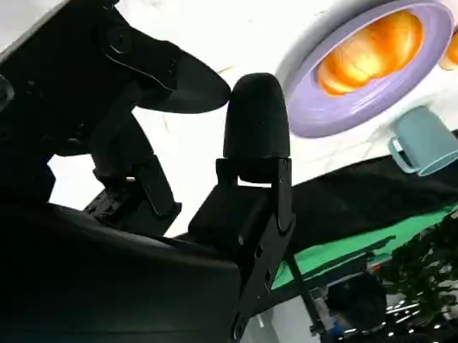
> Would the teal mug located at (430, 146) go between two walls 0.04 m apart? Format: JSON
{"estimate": false}
